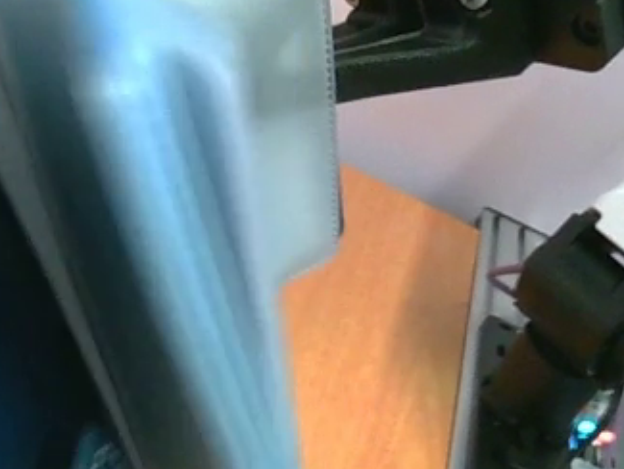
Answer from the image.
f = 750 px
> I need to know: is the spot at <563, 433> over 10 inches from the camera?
Yes.
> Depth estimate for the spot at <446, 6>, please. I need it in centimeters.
About 16.9 centimeters.
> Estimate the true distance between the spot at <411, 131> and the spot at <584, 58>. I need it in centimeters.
About 60.1 centimeters.
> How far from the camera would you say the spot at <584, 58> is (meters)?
About 0.168 meters.
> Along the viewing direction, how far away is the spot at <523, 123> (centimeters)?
About 74.2 centimeters.
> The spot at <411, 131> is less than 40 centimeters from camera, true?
No.
